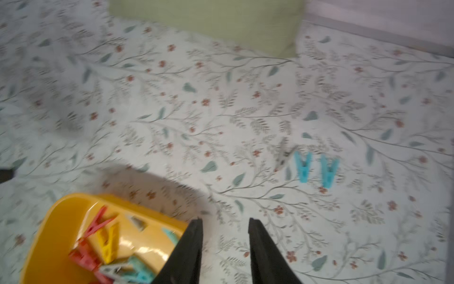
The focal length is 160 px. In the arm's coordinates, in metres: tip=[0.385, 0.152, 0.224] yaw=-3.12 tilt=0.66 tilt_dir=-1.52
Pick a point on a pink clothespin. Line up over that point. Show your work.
Pink clothespin: pixel (95, 226)
Spot straight below the gripper: (227, 190)
Offset right in the image ≈ -0.240 m
Offset up in the image ≈ -0.061 m
Image right, in the arm's axes = (cos(yaw), sin(yaw)) = (cos(-3.12), sin(-3.12)) = (-1.000, -0.022)
Image up, in the arm's axes = (-sin(yaw), cos(yaw)) = (0.022, -1.000)
Move = offset right × image right + offset up × image up = -0.240 × (-1.000, -0.022) + (-0.061) × (0.022, -1.000) = (0.239, 0.066) m
Goal = tip + move = (0.385, 0.152) + (0.239, 0.066) = (0.624, 0.218) m
Length of the move = √(0.239² + 0.066²) = 0.248 m
Lined up before moving (within 0.02 m)? 0.248 ≥ 0.02, so no
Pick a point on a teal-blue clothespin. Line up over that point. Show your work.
Teal-blue clothespin: pixel (303, 166)
Spot straight below the gripper: (227, 190)
Offset right in the image ≈ 0.144 m
Offset up in the image ≈ 0.044 m
Image right, in the arm's axes = (cos(yaw), sin(yaw)) = (cos(-3.12), sin(-3.12)) = (-1.000, -0.022)
Image up, in the arm's axes = (-sin(yaw), cos(yaw)) = (0.022, -1.000)
Move = offset right × image right + offset up × image up = 0.144 × (-1.000, -0.022) + 0.044 × (0.022, -1.000) = (-0.143, -0.047) m
Goal = tip + move = (0.385, 0.152) + (-0.143, -0.047) = (0.242, 0.105) m
Length of the move = √((-0.143)² + (-0.047)²) = 0.151 m
Lined up before moving (within 0.02 m)? 0.151 ≥ 0.02, so no
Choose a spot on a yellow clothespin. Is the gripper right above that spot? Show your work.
Yellow clothespin: pixel (107, 236)
Spot straight below the gripper: (227, 190)
Offset right in the image ≈ -0.223 m
Offset up in the image ≈ -0.079 m
Image right, in the arm's axes = (cos(yaw), sin(yaw)) = (cos(-3.12), sin(-3.12)) = (-1.000, -0.022)
Image up, in the arm's axes = (-sin(yaw), cos(yaw)) = (0.022, -1.000)
Move = offset right × image right + offset up × image up = -0.223 × (-1.000, -0.022) + (-0.079) × (0.022, -1.000) = (0.221, 0.084) m
Goal = tip + move = (0.385, 0.152) + (0.221, 0.084) = (0.606, 0.236) m
Length of the move = √(0.221² + 0.084²) = 0.236 m
Lined up (within 0.02 m)? 0.236 ≥ 0.02, so no
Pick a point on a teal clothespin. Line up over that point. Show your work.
Teal clothespin: pixel (142, 275)
Spot straight below the gripper: (227, 190)
Offset right in the image ≈ -0.146 m
Offset up in the image ≈ -0.133 m
Image right, in the arm's axes = (cos(yaw), sin(yaw)) = (cos(-3.12), sin(-3.12)) = (-1.000, -0.022)
Image up, in the arm's axes = (-sin(yaw), cos(yaw)) = (0.022, -1.000)
Move = offset right × image right + offset up × image up = -0.146 × (-1.000, -0.022) + (-0.133) × (0.022, -1.000) = (0.143, 0.136) m
Goal = tip + move = (0.385, 0.152) + (0.143, 0.136) = (0.528, 0.288) m
Length of the move = √(0.143² + 0.136²) = 0.197 m
Lined up before moving (within 0.02 m)? 0.197 ≥ 0.02, so no
